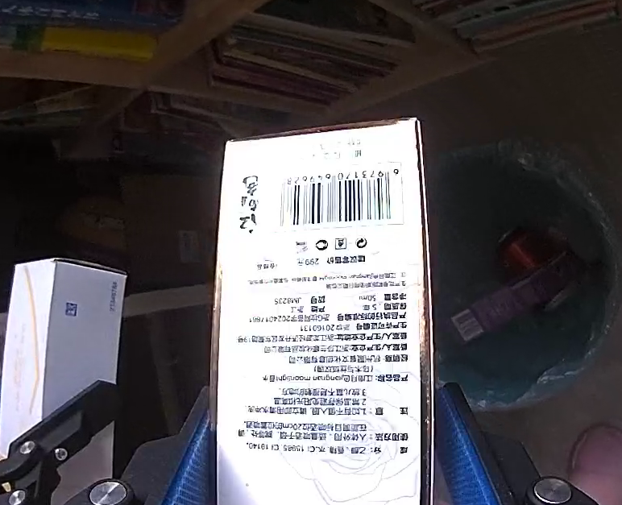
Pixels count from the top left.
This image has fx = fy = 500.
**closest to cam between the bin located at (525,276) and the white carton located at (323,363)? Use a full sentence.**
Of the bin located at (525,276) and the white carton located at (323,363), the camera is closer to the white carton.

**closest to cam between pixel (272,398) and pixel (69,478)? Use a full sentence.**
Of pixel (272,398) and pixel (69,478), the camera is closer to pixel (272,398).

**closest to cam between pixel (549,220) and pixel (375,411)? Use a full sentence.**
Of pixel (549,220) and pixel (375,411), the camera is closer to pixel (375,411).

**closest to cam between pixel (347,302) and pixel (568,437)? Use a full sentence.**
Of pixel (347,302) and pixel (568,437), the camera is closer to pixel (347,302).

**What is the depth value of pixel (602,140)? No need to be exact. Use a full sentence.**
The camera sees pixel (602,140) at a depth of 57 centimeters.

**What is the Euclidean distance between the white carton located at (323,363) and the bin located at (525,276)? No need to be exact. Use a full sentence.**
The direct distance between the white carton located at (323,363) and the bin located at (525,276) works out to 52 centimeters.

